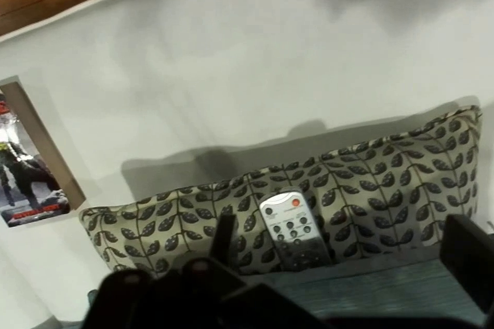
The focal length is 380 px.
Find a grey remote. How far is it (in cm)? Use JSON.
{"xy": [289, 220], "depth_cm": 37.3}
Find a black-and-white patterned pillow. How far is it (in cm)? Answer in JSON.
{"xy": [387, 207], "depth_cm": 39.8}
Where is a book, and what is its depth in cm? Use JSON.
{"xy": [9, 160], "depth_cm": 47.6}
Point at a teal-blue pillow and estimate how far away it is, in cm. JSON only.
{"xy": [372, 292], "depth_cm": 30.0}
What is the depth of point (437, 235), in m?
0.41
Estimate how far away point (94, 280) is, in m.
0.60
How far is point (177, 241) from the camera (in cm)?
40.0
